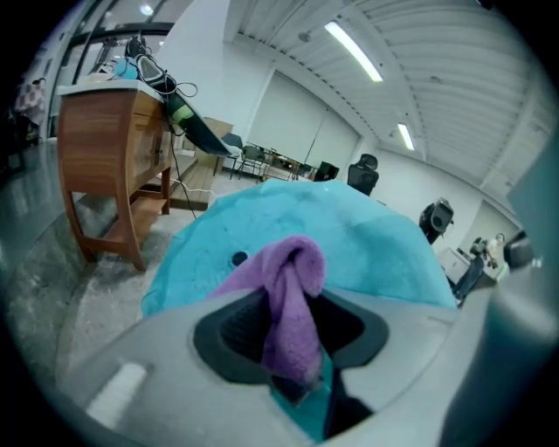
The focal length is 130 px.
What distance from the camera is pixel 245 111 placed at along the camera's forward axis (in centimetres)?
219.5

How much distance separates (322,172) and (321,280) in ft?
12.99

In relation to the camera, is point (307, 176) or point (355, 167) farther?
point (307, 176)

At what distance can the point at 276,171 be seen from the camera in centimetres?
318.9

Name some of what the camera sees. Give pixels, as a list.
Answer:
- cloth (293,297)

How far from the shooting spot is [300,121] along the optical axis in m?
2.90

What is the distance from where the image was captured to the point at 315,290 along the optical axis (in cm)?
7.4

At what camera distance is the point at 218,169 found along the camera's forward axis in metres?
2.46

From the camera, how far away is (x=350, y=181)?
1743mm

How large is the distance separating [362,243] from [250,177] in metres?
3.10

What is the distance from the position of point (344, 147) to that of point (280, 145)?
7.615ft

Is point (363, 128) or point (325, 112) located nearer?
point (325, 112)

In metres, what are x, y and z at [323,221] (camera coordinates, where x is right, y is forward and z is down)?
(0.047, 0.158, 0.000)

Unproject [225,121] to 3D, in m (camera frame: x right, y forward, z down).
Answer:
(-1.191, 2.150, -2.005)

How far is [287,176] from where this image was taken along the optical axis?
10.864 feet

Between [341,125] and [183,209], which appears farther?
[341,125]

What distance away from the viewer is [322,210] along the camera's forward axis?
0.17m

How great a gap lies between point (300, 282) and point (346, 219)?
0.11 meters
